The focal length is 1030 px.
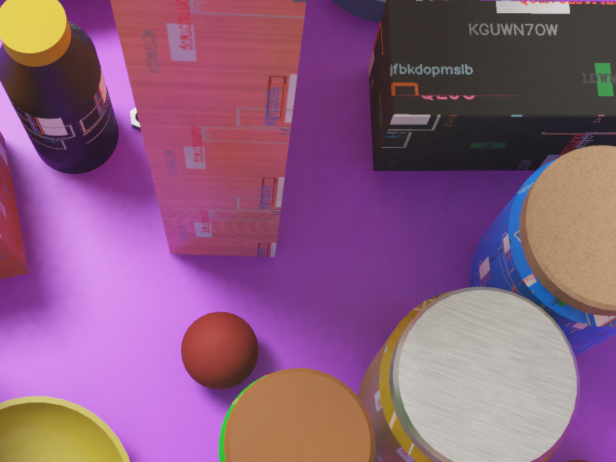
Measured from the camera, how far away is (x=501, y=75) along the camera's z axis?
507 millimetres

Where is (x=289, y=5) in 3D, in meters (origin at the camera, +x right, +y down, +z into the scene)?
(-0.005, -0.065, 0.294)

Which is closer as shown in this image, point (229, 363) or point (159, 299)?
point (229, 363)

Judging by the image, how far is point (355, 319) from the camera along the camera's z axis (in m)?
0.546

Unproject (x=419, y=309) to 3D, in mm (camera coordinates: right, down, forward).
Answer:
(49, 34, 451)

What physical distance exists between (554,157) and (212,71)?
27.6 cm

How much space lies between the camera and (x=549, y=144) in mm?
538

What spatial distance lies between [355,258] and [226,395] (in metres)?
0.101

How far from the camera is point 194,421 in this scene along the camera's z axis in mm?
525

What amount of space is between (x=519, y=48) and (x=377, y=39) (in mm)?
78

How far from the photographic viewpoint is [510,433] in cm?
41.9

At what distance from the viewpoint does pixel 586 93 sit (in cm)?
50.7

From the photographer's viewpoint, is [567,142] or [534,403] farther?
[567,142]

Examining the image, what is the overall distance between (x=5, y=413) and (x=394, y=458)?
0.192 metres

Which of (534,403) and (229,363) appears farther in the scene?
(229,363)

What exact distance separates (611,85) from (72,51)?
0.261 m

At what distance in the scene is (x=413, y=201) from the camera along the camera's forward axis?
56.7cm

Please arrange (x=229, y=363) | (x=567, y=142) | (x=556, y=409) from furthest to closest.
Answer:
1. (x=567, y=142)
2. (x=229, y=363)
3. (x=556, y=409)

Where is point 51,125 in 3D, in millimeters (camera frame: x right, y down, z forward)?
(-123, -51, 494)

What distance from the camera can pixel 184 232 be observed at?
51.0cm

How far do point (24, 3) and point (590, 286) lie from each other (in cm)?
27.6

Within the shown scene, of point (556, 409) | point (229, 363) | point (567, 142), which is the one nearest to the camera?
point (556, 409)

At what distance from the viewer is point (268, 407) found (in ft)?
1.295
